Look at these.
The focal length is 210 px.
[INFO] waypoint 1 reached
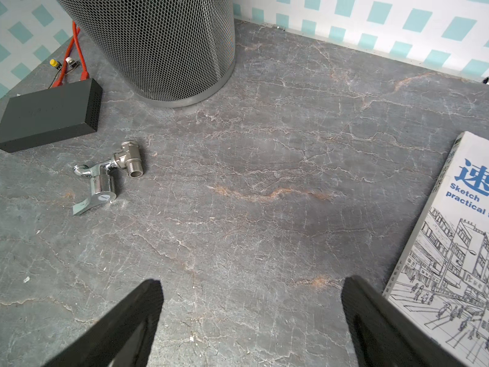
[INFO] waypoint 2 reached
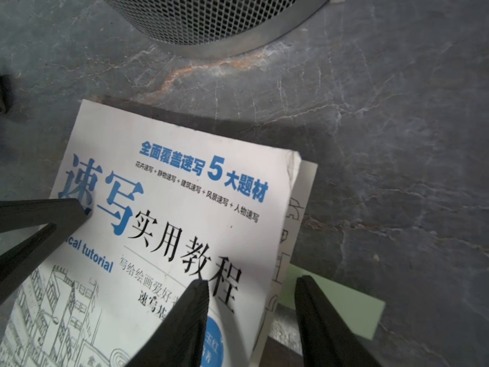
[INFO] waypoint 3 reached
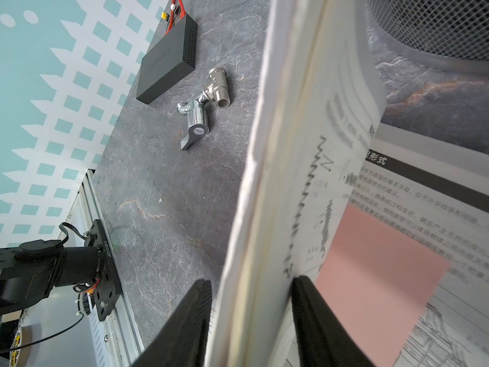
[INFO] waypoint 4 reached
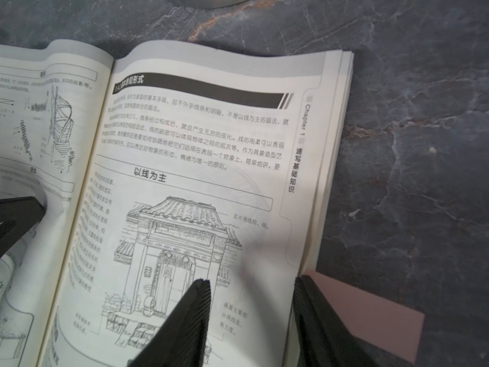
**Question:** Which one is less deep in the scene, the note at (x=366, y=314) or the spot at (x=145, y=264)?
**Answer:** the note at (x=366, y=314)

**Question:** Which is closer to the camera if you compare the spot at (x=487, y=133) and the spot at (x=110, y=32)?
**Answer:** the spot at (x=487, y=133)

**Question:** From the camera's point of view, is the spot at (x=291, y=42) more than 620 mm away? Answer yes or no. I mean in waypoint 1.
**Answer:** no

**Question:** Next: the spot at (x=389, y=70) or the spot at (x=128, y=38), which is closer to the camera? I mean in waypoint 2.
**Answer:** the spot at (x=389, y=70)

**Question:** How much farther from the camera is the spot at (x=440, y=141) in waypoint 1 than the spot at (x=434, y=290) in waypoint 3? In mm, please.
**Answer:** 160 mm

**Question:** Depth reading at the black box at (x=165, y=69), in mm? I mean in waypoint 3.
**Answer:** around 376 mm

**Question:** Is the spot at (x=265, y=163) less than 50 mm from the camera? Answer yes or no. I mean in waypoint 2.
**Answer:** no

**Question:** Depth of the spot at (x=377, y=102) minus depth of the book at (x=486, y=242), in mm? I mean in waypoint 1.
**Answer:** around 90 mm

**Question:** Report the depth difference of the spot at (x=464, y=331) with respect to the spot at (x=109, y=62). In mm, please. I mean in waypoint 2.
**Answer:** around -94 mm

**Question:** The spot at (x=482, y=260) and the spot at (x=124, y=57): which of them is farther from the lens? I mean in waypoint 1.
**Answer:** the spot at (x=124, y=57)

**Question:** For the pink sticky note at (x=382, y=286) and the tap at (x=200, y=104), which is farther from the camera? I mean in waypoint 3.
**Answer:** the tap

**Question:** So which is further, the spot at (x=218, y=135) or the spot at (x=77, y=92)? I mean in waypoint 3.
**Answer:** the spot at (x=77, y=92)

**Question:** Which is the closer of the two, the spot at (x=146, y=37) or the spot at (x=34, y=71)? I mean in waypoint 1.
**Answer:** the spot at (x=146, y=37)

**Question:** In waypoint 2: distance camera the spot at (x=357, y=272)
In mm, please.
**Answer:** around 108 mm

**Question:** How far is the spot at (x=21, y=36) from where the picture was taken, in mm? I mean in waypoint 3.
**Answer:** around 428 mm

